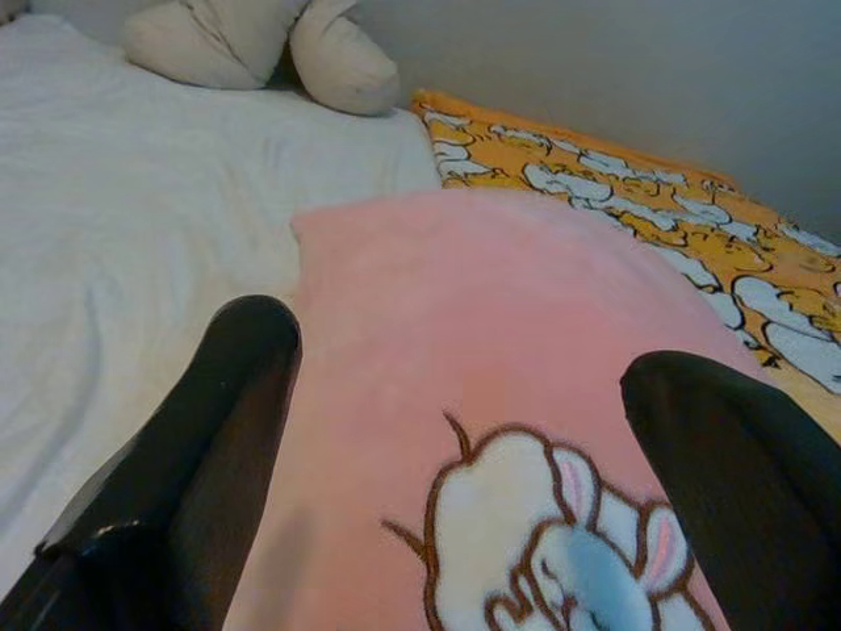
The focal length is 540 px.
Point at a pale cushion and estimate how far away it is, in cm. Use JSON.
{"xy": [346, 71], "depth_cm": 98.3}
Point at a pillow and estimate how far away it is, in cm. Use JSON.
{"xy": [203, 42], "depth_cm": 93.9}
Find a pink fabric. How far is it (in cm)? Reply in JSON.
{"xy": [501, 309], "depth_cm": 22.1}
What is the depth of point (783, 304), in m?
0.720
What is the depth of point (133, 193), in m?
0.565
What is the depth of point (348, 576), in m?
0.131
